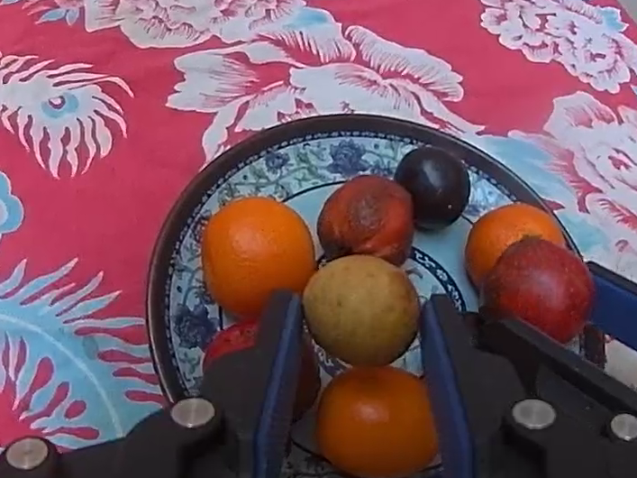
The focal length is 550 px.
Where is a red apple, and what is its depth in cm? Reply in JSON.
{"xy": [539, 283], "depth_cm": 14.0}
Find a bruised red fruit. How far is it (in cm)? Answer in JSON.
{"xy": [365, 220], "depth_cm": 16.1}
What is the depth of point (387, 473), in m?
0.126
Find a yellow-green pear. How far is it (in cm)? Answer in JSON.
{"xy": [360, 308], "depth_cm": 11.4}
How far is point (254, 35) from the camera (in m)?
0.249
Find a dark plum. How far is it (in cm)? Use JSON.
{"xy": [432, 184], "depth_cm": 18.4}
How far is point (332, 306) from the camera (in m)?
0.116
